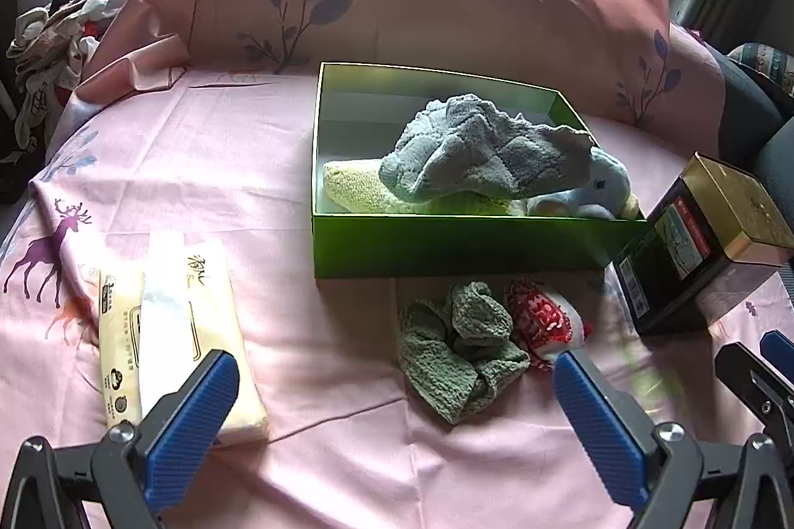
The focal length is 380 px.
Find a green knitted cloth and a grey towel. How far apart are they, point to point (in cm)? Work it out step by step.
Green knitted cloth: at (459, 358), depth ≈ 23.2 cm
Grey towel: at (459, 144), depth ≈ 23.0 cm
Offset across the image ≈ 13.6 cm
Depth offset = 23.2 - 23.0 = 0.2 cm
Straight-line distance = √(offset across the image² + depth offset²) = √(13.6² + 0.2²) = 13.6 cm
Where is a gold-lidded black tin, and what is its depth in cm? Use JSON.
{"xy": [714, 239], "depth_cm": 20.7}
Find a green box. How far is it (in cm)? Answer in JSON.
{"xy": [366, 105], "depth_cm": 37.6}
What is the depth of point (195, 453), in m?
0.08
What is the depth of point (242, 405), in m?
0.16
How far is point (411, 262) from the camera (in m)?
0.27
